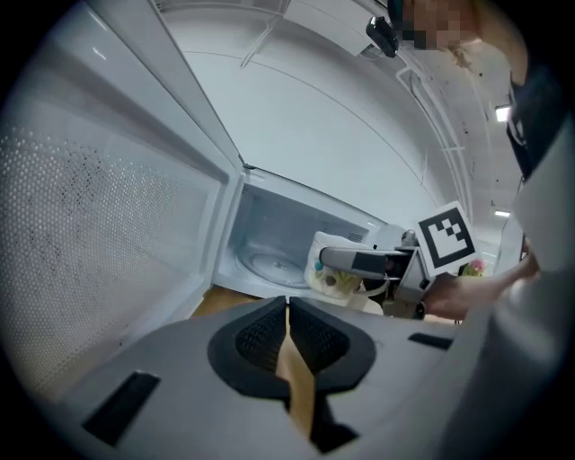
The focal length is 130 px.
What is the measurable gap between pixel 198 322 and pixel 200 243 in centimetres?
13.7

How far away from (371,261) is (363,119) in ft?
5.468

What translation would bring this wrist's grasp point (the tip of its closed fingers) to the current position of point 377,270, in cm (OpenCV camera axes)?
(9.1, -0.8, 1.7)

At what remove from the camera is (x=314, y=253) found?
7.71 inches

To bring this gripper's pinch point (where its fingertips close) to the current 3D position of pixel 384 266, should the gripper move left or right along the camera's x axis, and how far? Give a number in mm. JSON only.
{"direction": "right", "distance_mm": 98}

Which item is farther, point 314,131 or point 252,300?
point 314,131

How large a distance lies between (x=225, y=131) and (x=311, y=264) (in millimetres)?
201

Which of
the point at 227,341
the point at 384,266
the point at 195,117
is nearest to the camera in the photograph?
the point at 227,341

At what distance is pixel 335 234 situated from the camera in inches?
16.71

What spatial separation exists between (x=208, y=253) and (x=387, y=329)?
0.225 meters

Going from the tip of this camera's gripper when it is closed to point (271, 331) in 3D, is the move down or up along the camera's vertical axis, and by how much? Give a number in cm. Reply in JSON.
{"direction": "down", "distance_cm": 1.8}

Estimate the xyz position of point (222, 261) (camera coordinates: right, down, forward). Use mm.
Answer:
(-136, 69, 269)

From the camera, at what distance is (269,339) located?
80mm

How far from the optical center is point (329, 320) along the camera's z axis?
6.8 centimetres

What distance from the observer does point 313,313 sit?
0.078 m

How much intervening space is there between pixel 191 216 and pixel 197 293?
0.423 feet

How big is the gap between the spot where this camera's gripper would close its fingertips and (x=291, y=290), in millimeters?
181

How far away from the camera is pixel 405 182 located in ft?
4.509

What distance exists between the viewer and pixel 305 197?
9.70 inches

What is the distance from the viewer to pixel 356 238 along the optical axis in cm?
31.6

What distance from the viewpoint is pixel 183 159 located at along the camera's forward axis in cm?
8.6

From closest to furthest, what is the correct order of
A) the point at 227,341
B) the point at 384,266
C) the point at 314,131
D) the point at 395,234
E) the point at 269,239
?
1. the point at 227,341
2. the point at 384,266
3. the point at 395,234
4. the point at 269,239
5. the point at 314,131

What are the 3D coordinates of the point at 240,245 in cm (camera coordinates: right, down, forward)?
(-15.3, 5.4, 43.6)

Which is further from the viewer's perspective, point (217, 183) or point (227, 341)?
point (217, 183)

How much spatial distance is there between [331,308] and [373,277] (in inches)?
3.17

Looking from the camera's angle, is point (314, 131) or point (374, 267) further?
point (314, 131)

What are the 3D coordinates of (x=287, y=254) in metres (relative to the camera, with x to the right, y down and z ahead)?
(0.003, 0.100, 0.525)
